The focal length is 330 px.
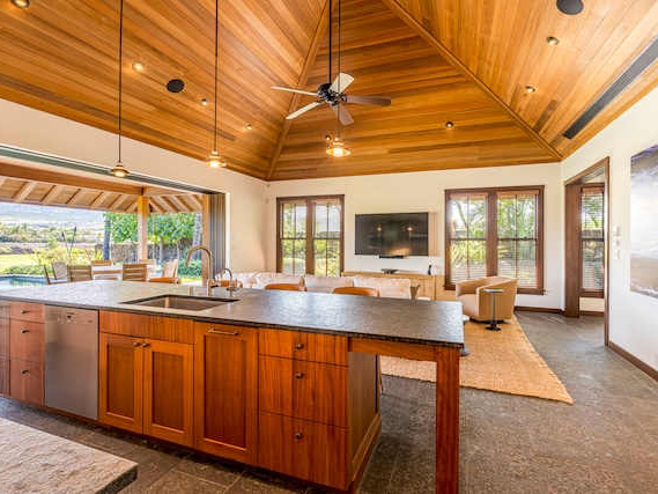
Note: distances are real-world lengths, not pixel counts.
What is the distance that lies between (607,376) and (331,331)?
11.2 feet

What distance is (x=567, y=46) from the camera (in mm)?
3406

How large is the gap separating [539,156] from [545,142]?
36cm

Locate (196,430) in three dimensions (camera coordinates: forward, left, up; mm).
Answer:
(2068, 822, -1140)

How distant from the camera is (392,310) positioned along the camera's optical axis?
222 cm

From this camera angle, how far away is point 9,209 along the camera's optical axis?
8205 millimetres

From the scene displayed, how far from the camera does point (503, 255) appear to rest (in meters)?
6.56

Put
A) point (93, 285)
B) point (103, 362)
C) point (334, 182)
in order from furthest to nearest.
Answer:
point (334, 182) → point (93, 285) → point (103, 362)

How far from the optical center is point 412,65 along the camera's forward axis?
529 cm

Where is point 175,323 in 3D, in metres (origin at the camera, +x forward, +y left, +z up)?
(2.11, 0.97, -0.48)

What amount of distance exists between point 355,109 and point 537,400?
538 centimetres

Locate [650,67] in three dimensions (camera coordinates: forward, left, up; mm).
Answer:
(2992, -2967, 1652)

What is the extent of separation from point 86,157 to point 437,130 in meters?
5.74

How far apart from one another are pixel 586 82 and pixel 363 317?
157 inches

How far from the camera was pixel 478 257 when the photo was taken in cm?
672

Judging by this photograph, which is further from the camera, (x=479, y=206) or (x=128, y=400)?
(x=479, y=206)

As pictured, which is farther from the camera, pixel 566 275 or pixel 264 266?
pixel 264 266

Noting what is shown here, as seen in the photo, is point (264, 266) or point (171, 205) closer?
point (264, 266)

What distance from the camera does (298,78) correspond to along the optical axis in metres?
6.01

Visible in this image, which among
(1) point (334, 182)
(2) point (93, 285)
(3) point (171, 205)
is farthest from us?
(3) point (171, 205)

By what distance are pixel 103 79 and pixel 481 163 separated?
6367 mm

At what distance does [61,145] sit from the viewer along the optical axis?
4276 mm

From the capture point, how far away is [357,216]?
24.7ft
